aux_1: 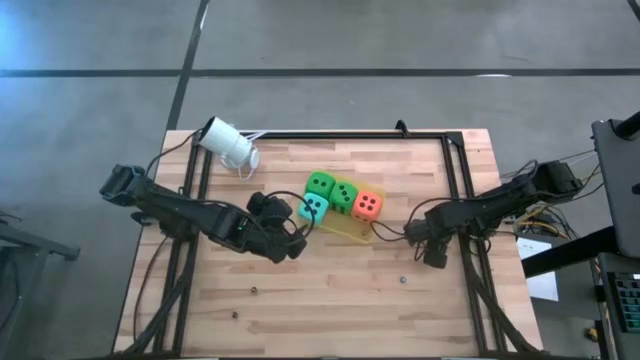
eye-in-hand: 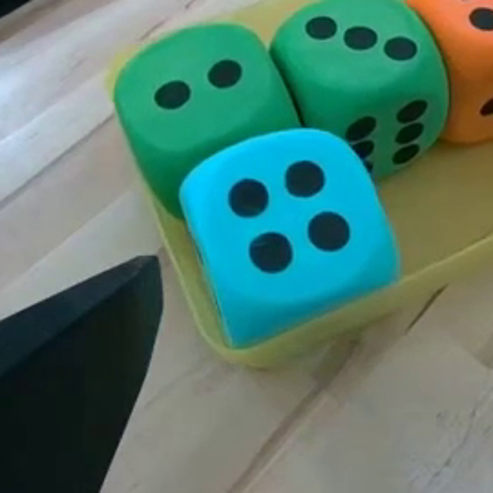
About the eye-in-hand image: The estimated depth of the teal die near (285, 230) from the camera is 0.240m.
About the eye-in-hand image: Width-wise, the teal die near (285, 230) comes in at 0.077m.
